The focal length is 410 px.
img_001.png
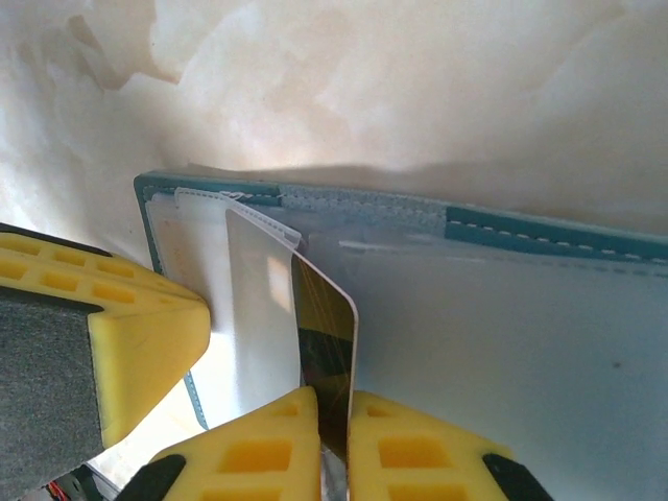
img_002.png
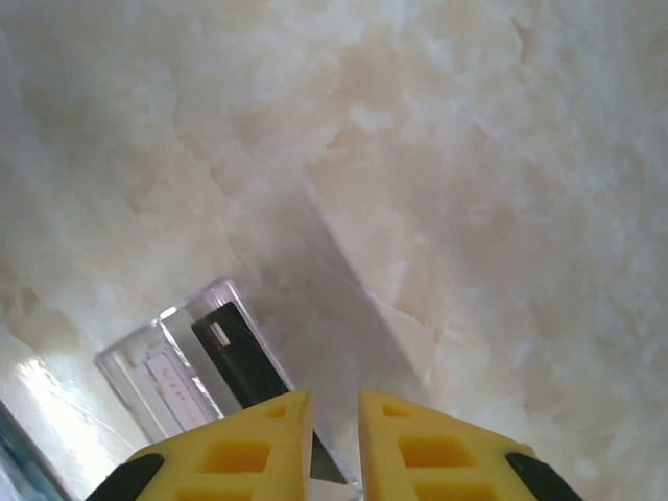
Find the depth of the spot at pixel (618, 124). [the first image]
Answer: about 6.1cm
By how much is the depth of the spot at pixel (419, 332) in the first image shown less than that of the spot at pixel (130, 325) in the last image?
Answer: 11.8cm
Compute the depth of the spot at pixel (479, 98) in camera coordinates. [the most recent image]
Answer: about 23.7cm
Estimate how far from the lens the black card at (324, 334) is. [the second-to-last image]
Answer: about 8.9cm
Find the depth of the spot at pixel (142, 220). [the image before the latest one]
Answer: about 13.2cm
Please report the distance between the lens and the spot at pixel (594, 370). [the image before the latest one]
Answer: about 7.7cm
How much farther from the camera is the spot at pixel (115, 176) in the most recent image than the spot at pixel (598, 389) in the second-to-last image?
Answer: 13.4cm
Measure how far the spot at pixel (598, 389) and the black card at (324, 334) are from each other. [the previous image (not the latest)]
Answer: about 5.5cm
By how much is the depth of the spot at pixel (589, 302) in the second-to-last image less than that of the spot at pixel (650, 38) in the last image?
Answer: 17.5cm
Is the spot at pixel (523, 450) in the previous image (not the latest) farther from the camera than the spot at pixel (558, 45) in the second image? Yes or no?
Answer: no
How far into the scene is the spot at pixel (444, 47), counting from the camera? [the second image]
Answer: about 23.5cm
